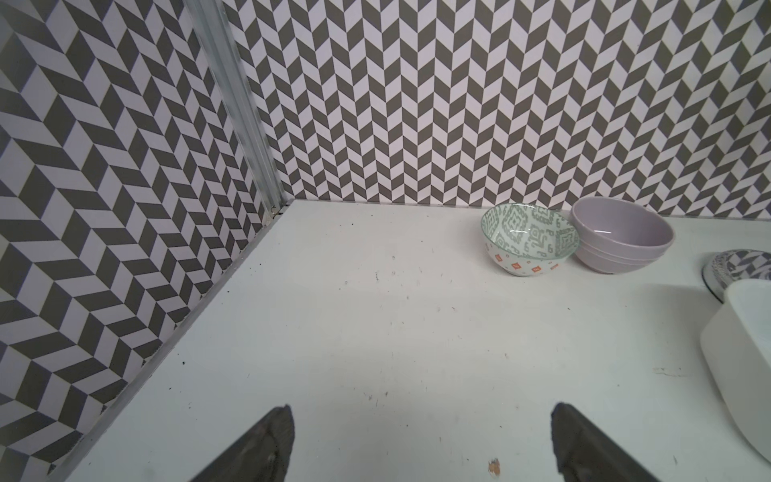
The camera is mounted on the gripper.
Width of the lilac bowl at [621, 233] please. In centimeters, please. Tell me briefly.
roughly 11.1 centimetres
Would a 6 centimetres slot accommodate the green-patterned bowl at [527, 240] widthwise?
no
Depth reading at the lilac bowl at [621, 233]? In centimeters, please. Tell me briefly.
About 39.8 centimetres from the camera.
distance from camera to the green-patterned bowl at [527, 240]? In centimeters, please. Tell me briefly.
Maybe 39.7 centimetres.
